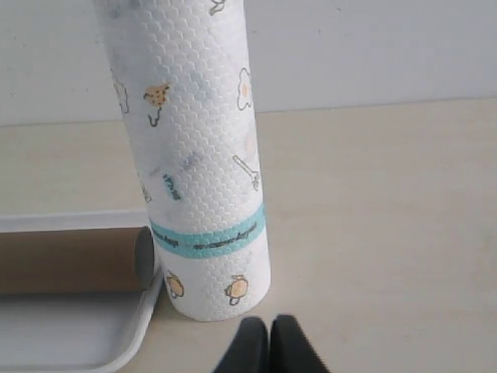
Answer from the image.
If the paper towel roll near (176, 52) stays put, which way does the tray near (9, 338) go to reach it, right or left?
right
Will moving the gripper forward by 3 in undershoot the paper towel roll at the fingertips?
yes
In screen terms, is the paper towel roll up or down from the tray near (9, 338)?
up
